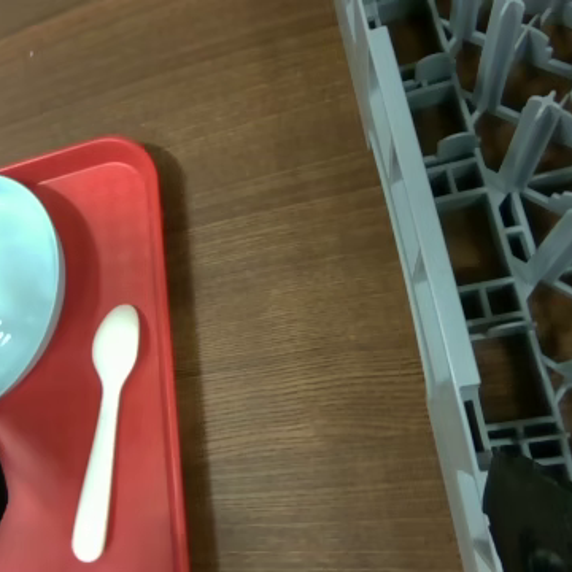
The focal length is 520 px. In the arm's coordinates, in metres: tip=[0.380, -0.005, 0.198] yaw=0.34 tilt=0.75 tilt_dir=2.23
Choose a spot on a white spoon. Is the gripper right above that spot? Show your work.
White spoon: at (116, 339)
Going straight down, the gripper lands at: (345, 444)
Error right in the picture ≈ -0.142 m
Error up in the picture ≈ 0.063 m
Picture right, in the arm's axes = (cos(yaw), sin(yaw)) = (cos(0.34), sin(0.34)) = (0.943, 0.333)
Picture up, in the arm's axes = (-sin(yaw), cos(yaw)) = (-0.333, 0.943)
Move = error right * picture right + error up * picture up = -0.142 * (0.943, 0.333) + 0.063 * (-0.333, 0.943) = (-0.155, 0.012) m
Target = tip + move = (0.380, -0.005) + (-0.155, 0.012) = (0.225, 0.007) m
Distance to move = sqrt((-0.155)^2 + 0.012^2) = 0.155 m
Lined up (within 0.02 m)? 0.155 >= 0.02, so no
